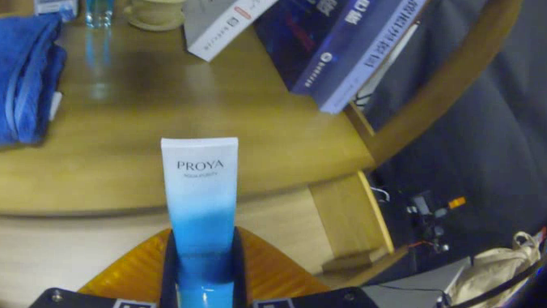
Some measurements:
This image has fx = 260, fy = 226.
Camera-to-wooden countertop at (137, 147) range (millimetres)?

About 199 mm

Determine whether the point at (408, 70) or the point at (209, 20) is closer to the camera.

The point at (209, 20)

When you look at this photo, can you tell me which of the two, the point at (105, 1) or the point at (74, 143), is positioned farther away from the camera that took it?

The point at (105, 1)

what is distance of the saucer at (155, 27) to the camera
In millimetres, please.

About 282 mm

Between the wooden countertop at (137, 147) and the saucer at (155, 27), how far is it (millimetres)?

About 204 mm

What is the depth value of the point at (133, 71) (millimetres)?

About 244 mm

